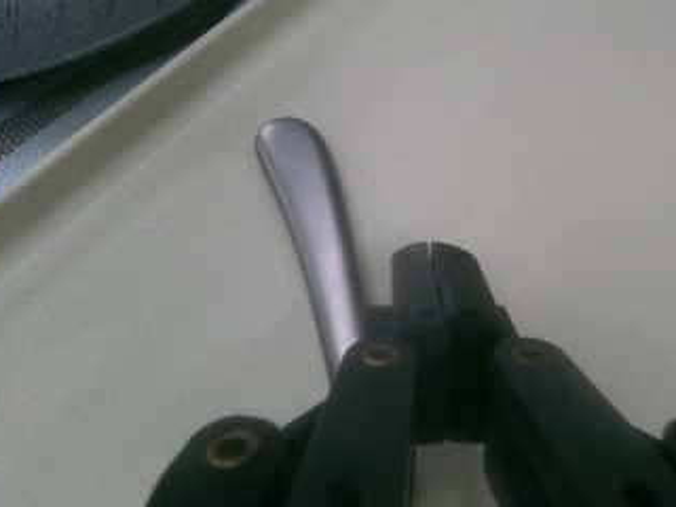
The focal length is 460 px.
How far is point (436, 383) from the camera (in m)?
0.074
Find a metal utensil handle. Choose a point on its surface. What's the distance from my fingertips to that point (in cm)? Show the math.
Where the fingertips would meet: pixel (423, 284), depth ≈ 11.4 cm
Metal utensil handle: pixel (307, 224), depth ≈ 11.8 cm
Ahead = object depth - fingertip depth = 11.8 - 11.4 = 0.4 cm
Right of the fingertips ≈ -3.0 cm
Down from the fingertips ≈ -1.5 cm
Total distance = √(ahead² + right² + down²) = √(0.4² + (-3.0)² + (-1.5)²) = 3.4 cm
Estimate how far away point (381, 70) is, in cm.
14.1
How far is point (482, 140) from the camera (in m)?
0.134
